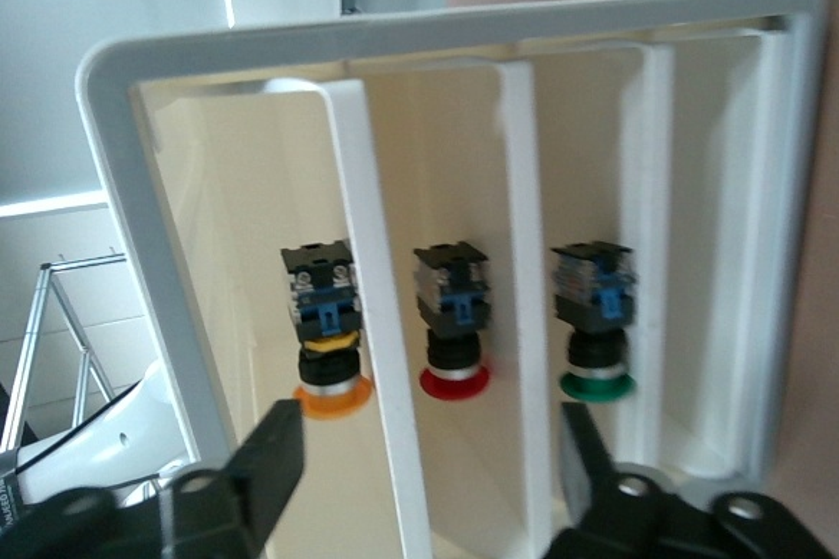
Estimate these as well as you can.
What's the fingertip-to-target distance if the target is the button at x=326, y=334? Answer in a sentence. Right now, the button at x=326, y=334 is 0.08 m from the gripper tips.
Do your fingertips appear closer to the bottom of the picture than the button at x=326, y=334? Yes.
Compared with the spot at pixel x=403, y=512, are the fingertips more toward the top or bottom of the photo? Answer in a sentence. The fingertips are nearer the top of the photo than the spot at pixel x=403, y=512.
